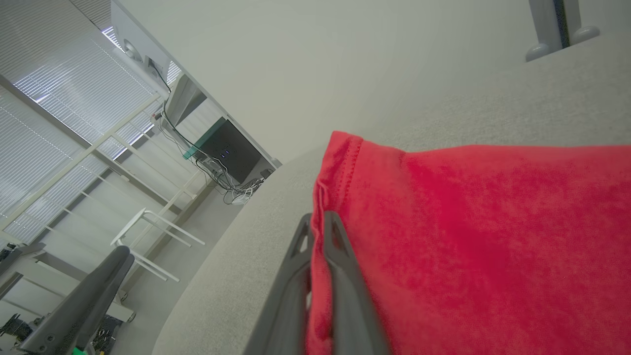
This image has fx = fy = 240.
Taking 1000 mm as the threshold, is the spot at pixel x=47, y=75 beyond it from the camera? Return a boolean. True
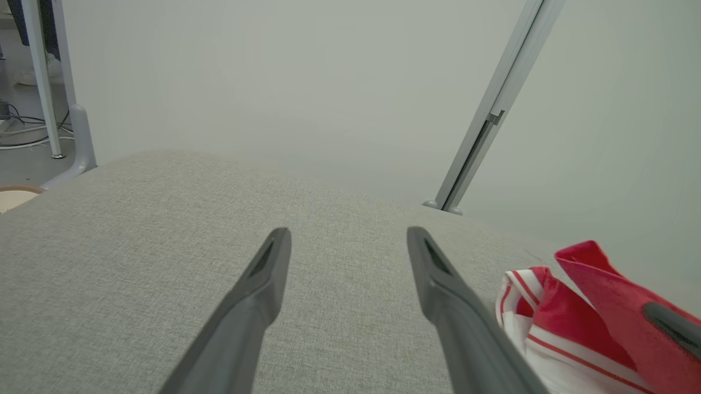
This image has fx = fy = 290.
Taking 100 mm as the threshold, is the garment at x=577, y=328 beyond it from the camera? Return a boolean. True
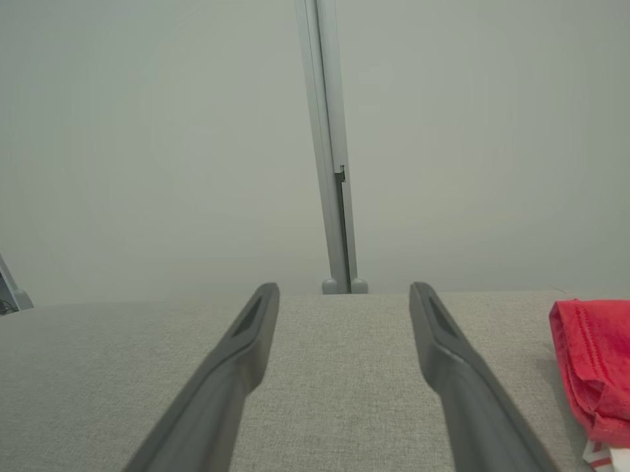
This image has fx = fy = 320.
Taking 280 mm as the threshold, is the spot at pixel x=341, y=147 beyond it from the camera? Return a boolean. True
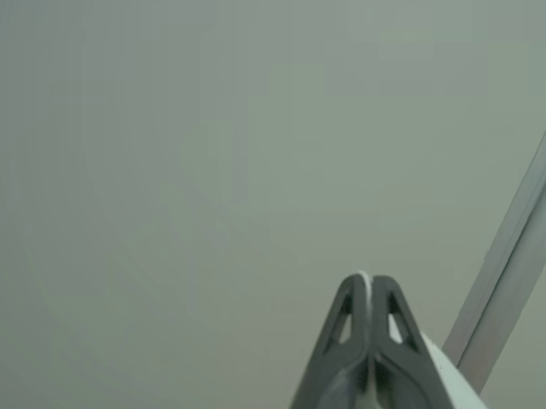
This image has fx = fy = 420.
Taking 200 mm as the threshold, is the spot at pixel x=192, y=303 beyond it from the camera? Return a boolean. True
